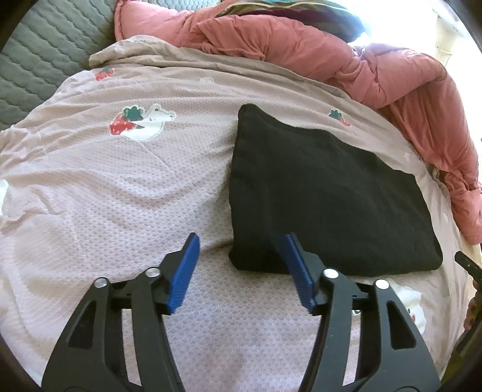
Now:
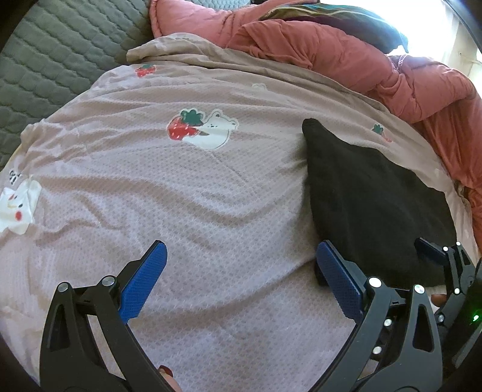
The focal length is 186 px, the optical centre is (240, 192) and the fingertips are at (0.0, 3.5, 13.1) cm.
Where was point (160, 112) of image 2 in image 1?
[106, 111]
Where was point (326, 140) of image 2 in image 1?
[258, 122]
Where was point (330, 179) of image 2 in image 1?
[252, 157]
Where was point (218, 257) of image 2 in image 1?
[131, 236]
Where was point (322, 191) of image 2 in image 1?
[241, 169]
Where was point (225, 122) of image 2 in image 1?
[164, 115]
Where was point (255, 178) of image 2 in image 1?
[178, 162]
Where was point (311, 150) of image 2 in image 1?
[240, 133]
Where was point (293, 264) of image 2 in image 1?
[204, 244]
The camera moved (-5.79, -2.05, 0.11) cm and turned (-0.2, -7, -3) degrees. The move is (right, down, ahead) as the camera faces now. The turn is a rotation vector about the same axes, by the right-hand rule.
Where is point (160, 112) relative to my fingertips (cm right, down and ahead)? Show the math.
Match in image 1: (106, 111)
Lens distortion: too large to triangulate
Depth ≈ 23.5 cm
Right of the camera ≈ -11.6 cm
Down from the camera ≈ -11.6 cm
From the fingertips = (right, down, depth) − fingertips = (-11.6, -11.6, 23.5) − (0.0, 3.5, 13.1) = (-11.6, -15.1, 10.4) cm
If I closed now, would that point be between the fingertips? no
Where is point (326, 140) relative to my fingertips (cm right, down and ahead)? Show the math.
Match in image 1: (258, 122)
Lens distortion: too large to triangulate
Depth ≈ 23.0 cm
Right of the camera ≈ 11.8 cm
Down from the camera ≈ -7.2 cm
From the fingertips = (right, down, depth) − fingertips = (11.8, -7.2, 23.0) − (0.0, 3.5, 13.1) = (11.8, -10.7, 9.9) cm
If I closed now, would that point be between the fingertips? no
